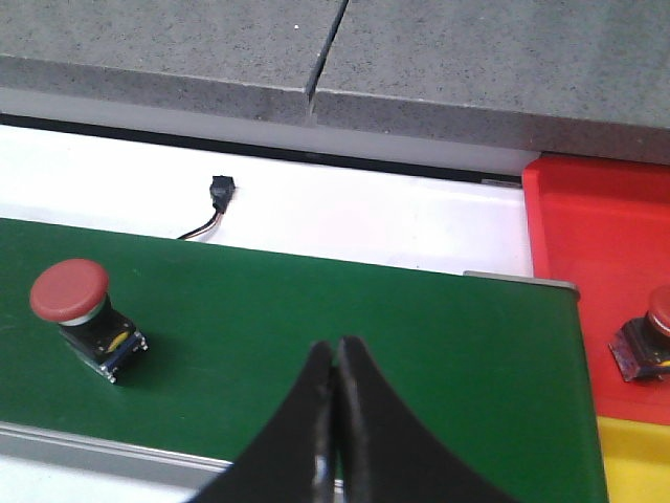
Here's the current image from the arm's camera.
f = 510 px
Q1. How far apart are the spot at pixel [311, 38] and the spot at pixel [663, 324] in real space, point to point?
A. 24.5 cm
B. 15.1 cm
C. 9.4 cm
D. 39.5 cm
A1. D.

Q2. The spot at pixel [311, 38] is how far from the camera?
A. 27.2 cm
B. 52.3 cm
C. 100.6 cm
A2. B.

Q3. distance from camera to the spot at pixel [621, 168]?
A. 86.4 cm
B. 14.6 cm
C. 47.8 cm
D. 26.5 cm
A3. C.

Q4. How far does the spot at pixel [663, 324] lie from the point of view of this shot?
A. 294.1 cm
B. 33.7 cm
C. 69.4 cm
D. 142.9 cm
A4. B.

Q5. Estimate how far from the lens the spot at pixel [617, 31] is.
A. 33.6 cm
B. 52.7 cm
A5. B.

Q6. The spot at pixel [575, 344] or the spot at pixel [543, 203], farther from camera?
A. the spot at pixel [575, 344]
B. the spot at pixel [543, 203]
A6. B.

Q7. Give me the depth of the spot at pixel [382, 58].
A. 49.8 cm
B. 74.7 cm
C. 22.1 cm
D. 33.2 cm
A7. A.

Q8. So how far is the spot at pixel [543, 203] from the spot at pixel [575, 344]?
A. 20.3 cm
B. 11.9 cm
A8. A.

